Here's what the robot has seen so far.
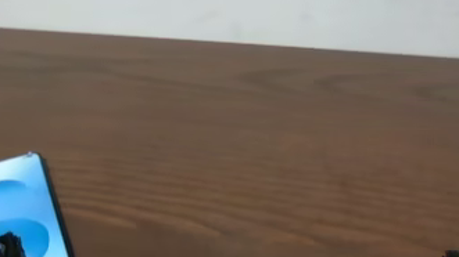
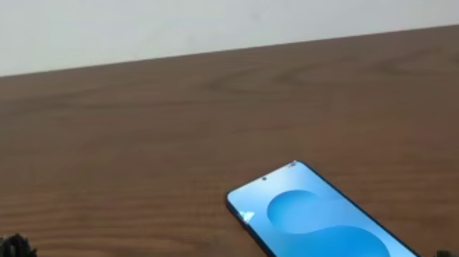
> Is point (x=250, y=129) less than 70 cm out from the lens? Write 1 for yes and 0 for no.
1
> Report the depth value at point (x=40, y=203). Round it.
38 cm
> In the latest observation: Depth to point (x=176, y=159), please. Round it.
41 cm
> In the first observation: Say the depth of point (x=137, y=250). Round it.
31 cm
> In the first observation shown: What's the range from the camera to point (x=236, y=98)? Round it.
49 cm
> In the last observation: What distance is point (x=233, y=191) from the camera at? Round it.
37 cm
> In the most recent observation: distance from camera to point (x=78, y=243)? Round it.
34 cm
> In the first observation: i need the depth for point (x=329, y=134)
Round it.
44 cm
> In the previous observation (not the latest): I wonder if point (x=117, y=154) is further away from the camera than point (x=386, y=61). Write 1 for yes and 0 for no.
0
